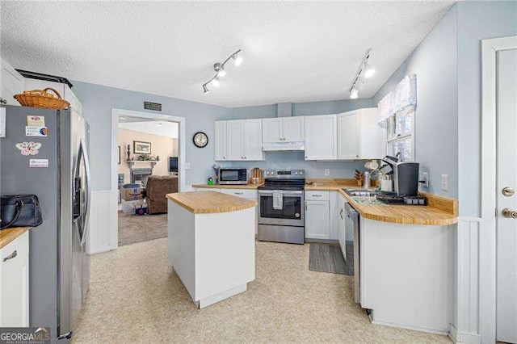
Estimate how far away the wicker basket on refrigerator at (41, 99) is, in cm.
147.9
